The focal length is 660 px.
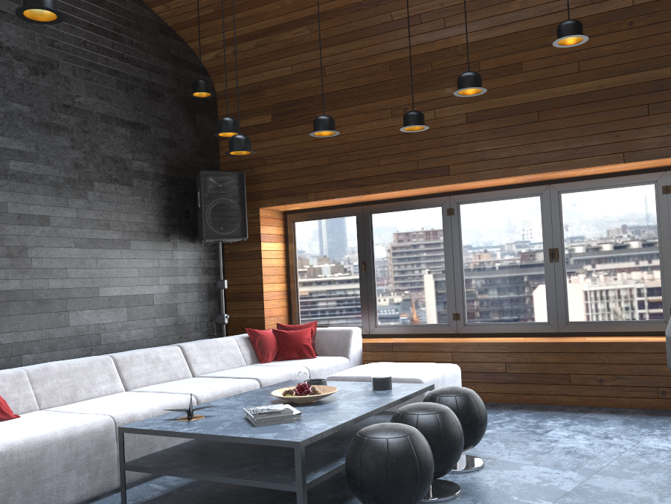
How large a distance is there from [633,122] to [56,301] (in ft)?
15.9

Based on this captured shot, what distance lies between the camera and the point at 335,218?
23.3 feet

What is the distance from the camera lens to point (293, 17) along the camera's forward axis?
637 centimetres

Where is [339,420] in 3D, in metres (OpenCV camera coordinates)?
(0.02, 0.84, 3.26)

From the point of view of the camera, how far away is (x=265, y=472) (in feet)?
10.2

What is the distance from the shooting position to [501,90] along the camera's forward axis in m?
5.76

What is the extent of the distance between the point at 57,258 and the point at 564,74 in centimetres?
445

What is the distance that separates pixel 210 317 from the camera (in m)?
6.98

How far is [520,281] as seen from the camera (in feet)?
20.0

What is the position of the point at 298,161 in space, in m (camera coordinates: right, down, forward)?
(-0.38, -0.93, 6.79)

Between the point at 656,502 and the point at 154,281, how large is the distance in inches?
185

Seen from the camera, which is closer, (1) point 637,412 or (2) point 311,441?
(2) point 311,441

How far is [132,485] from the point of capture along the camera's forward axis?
12.6 ft

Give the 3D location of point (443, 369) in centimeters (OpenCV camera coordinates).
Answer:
(80, 87, 487)

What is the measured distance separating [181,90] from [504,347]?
4.10 meters

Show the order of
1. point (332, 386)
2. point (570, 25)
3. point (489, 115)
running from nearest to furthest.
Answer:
point (570, 25) < point (332, 386) < point (489, 115)

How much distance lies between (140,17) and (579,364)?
5.12 m

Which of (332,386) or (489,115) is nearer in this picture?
(332,386)

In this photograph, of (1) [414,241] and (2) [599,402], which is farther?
(1) [414,241]

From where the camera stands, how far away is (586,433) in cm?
446

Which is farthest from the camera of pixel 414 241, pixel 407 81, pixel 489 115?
pixel 414 241

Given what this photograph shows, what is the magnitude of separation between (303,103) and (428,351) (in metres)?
2.80

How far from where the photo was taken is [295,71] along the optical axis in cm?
680
